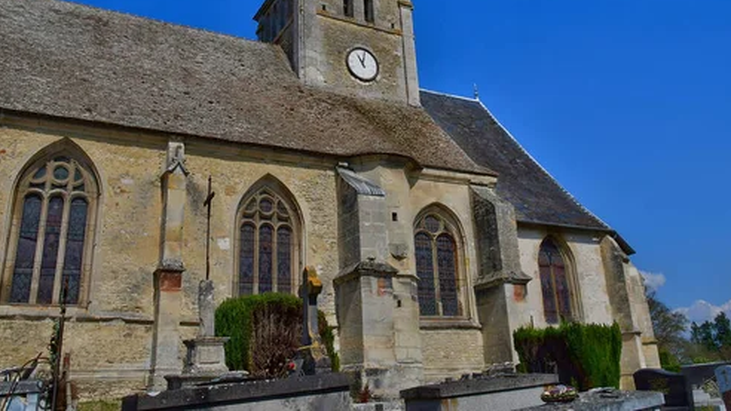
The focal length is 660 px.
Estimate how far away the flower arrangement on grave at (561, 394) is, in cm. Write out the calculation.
Edges: (540, 394), (578, 393)
Real size ≈ 38.8 cm
Size in the image = sqrt((578 - 540)^2 + (394 - 393)^2) = 38 px
Distance = focal length * real size / size in the image = 660 * 38.8 / 38 = 673.9 cm
